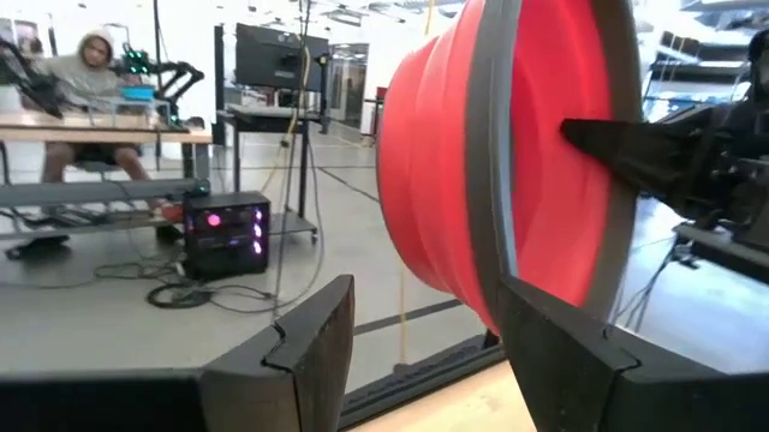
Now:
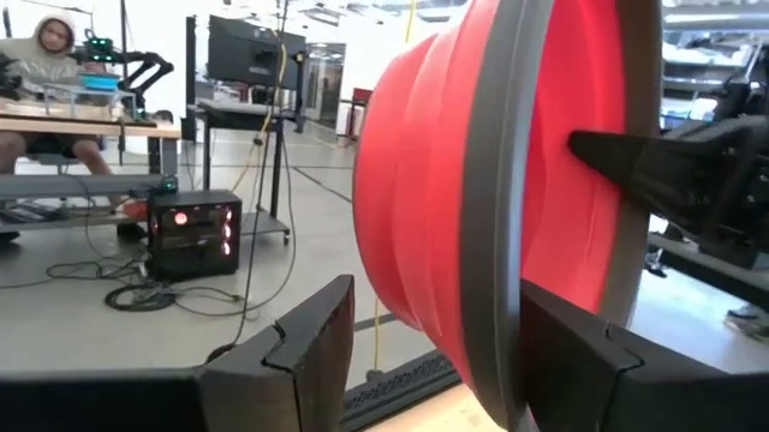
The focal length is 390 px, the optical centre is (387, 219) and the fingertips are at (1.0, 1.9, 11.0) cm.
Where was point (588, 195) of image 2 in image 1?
[581, 178]
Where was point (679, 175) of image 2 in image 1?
[658, 156]
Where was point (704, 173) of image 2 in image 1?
[679, 152]
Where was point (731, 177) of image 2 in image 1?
[695, 154]
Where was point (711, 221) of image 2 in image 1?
[679, 193]
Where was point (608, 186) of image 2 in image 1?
[599, 169]
